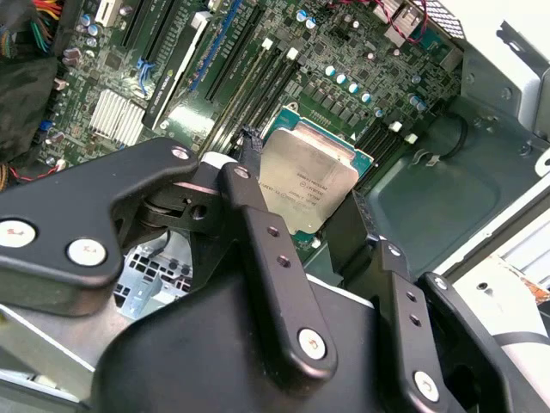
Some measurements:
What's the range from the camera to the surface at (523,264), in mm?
Depth: 441 mm.
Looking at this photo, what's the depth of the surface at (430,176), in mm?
It's 295 mm away.
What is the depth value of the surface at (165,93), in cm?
24.4 cm.
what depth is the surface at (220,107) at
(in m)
Its depth is about 0.317 m.
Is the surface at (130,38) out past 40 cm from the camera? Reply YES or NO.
NO
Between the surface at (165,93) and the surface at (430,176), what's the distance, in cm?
My estimate is 22.7 cm.
